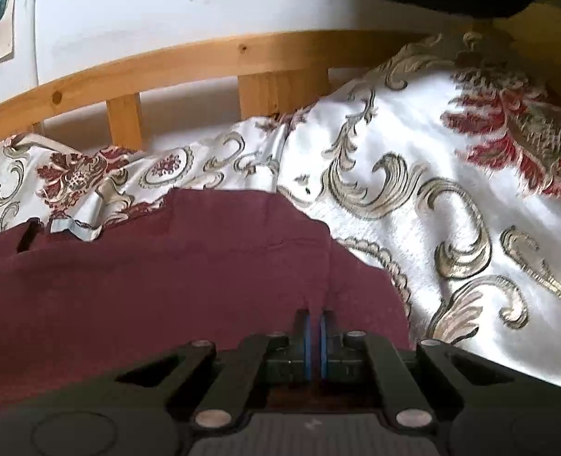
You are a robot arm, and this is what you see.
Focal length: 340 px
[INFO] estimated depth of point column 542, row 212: 17.5 centimetres.
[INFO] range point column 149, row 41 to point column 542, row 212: 53.8 centimetres.
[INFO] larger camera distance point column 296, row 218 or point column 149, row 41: Point column 149, row 41.
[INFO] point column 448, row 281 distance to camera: 16.9 centimetres.
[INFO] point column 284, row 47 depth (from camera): 40.3 centimetres.
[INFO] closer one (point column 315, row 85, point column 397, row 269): Point column 397, row 269.
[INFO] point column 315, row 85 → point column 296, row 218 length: 29.8 centimetres.
